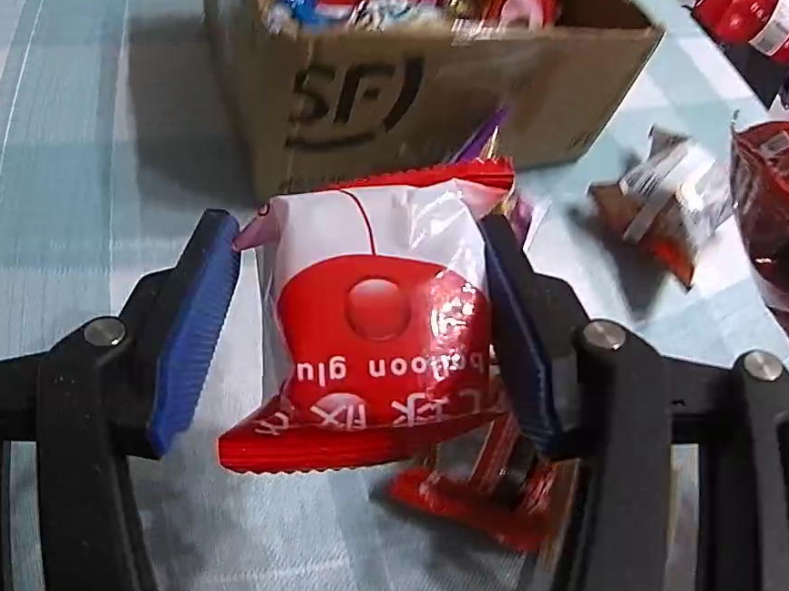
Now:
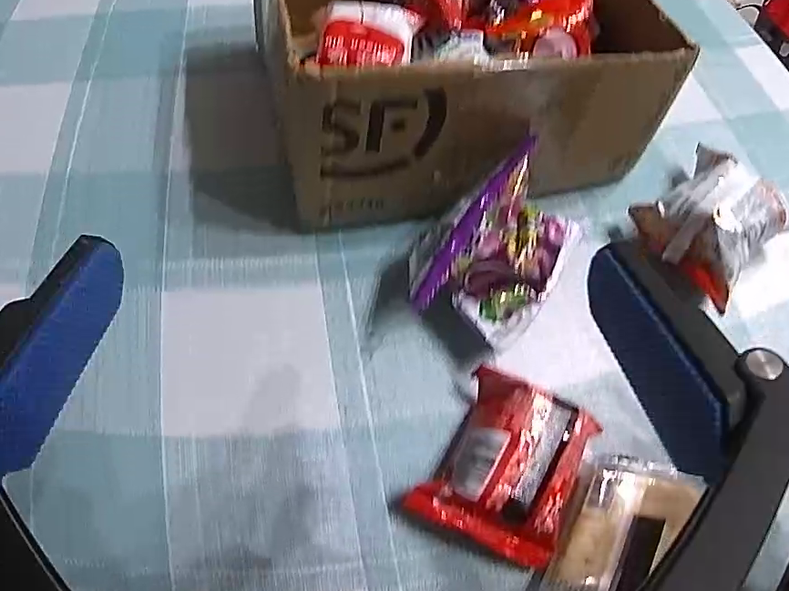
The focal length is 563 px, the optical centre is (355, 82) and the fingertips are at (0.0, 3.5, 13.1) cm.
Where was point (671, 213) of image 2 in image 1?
[634, 191]
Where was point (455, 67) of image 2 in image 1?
[434, 33]
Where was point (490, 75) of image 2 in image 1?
[467, 43]
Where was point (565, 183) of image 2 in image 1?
[525, 161]
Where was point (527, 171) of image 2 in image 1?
[496, 145]
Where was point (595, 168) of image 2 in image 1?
[555, 147]
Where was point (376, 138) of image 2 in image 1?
[347, 107]
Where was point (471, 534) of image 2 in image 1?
[462, 522]
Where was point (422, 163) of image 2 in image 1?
[389, 135]
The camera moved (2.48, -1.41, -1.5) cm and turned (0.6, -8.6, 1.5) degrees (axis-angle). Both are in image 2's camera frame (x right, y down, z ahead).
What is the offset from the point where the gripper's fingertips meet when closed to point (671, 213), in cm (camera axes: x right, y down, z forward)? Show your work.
Same point in image 1: (634, 191)
Lens distortion: too large to triangulate
Estimated depth ≈ 28.7 cm
Right of the camera ≈ 18.7 cm
Down from the camera ≈ 7.7 cm
Offset = (right, down, depth) - fingertips = (18.7, 7.7, 28.7) - (0.0, 3.5, 13.1) = (18.7, 4.2, 15.6) cm
Between the fingers? no
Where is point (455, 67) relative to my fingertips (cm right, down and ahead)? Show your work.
Same point in image 1: (434, 33)
Lens distortion: small
Without the rotation = (434, 33) rotated by (-0.6, 8.6, -1.5) degrees = (521, 34)
Parallax in x = 521 - 455 = 66 px
Pixels from centre = 521 - 355 = 166 px
Depth = (focal length · move right - pixels from centre · move ahead) / parallax = (563 · 2.48 - 166 · (-1.5)) / 66 = (1396.24 - (-249)) / 66 = 1645.24 / 66 = 24.9 cm
Right of the camera = (x - centre x) · depth / focal length = (455 - 355) · 24.9 / 563 = 4.4 cm
Down from the camera = (y - centre y) · depth / focal length = (67 - 82) · 24.9 / 563 = -0.7 cm
Offset = (right, down, depth) - fingertips = (4.4, -0.7, 24.9) - (0.0, 3.5, 13.1) = (4.4, -4.2, 11.8) cm
Between the fingers? no
